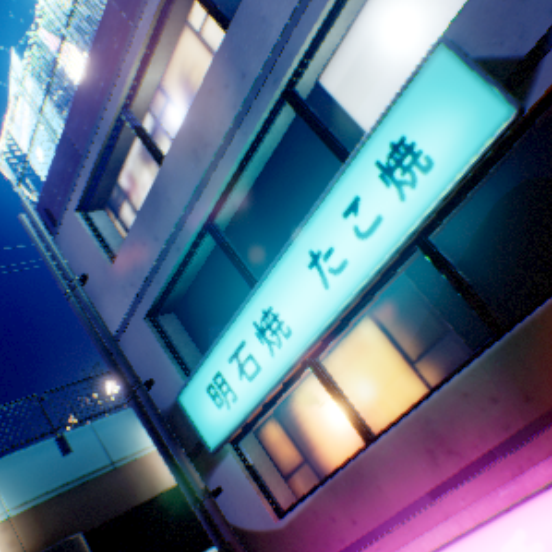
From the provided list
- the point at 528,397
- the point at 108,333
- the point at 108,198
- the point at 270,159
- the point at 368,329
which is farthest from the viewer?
the point at 108,198

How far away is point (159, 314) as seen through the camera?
12081 mm

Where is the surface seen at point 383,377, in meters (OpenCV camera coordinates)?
(1.63, 1.56, 8.97)

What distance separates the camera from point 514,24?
6386 mm

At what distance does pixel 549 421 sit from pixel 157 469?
1179 centimetres

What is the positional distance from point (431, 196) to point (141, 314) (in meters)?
6.74

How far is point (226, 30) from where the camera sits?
926cm

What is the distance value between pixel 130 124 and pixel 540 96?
7490 millimetres

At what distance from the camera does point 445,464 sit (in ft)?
25.5

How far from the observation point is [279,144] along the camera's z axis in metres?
9.63

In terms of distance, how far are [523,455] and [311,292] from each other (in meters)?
3.51

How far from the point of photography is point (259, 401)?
978cm

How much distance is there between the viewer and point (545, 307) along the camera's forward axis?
6.62m

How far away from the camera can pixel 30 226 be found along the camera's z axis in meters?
13.7

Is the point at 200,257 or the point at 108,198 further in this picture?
the point at 108,198

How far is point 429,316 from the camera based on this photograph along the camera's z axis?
27.2 ft

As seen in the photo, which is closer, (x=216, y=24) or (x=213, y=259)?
(x=216, y=24)

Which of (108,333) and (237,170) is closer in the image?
(237,170)

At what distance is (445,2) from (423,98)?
54.9 inches

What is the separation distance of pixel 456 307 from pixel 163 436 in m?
6.31

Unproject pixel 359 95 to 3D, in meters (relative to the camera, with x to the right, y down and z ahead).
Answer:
(1.18, -2.56, 8.47)

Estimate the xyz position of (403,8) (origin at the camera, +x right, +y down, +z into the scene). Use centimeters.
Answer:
(166, -350, 784)

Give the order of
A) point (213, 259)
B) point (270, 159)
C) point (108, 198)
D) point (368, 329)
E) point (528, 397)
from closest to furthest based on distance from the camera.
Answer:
point (528, 397) < point (368, 329) < point (270, 159) < point (213, 259) < point (108, 198)
